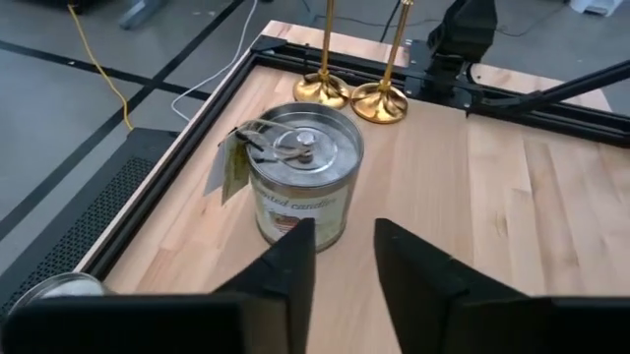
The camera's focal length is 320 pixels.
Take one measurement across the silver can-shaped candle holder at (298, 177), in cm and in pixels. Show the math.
Physical size ≈ 10.9 cm
Edges: (267, 240), (301, 103)
Apparent size = √((301 − 267)² + (240 − 103)²) = 141 px
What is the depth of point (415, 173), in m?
0.312
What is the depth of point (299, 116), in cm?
22.4
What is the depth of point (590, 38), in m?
2.751
